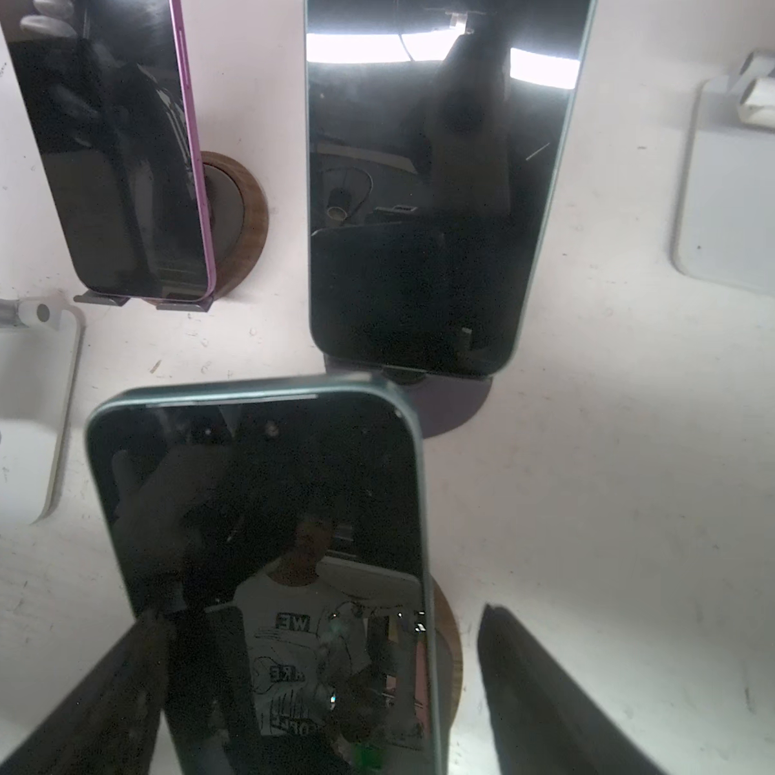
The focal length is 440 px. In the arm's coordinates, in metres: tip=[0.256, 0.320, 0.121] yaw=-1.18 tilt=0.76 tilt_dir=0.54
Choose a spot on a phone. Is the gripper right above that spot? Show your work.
Phone: at (267, 537)
Where the gripper would land: (328, 630)
Gap right in the image ~ -0.011 m
Gap up in the image ~ 0.018 m
Image right, in the arm's axes = (cos(yaw), sin(yaw)) = (cos(-1.18), sin(-1.18)) = (0.381, -0.925)
Image up, in the arm's axes = (-sin(yaw), cos(yaw)) = (0.925, 0.381)
Move = gap right * image right + gap up * image up = -0.011 * (0.381, -0.925) + 0.018 * (0.925, 0.381) = (0.012, 0.017) m
Goal = tip + move = (0.256, 0.320) + (0.012, 0.017) = (0.268, 0.337) m
Distance to move = sqrt(0.012**2 + 0.017**2) = 0.021 m
Lined up (within 0.02 m)? 0.021 >= 0.02, so no
